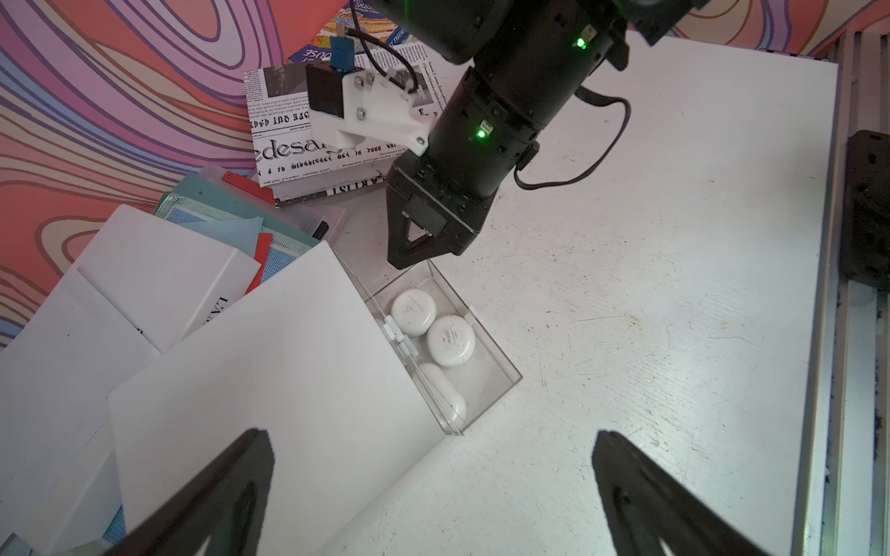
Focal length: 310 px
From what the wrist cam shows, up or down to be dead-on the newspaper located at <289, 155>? up
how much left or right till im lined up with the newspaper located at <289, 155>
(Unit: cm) left by 19.0
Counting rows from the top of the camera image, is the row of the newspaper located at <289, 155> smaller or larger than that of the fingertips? smaller
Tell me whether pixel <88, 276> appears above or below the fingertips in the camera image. above
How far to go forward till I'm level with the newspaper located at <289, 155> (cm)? 33.5
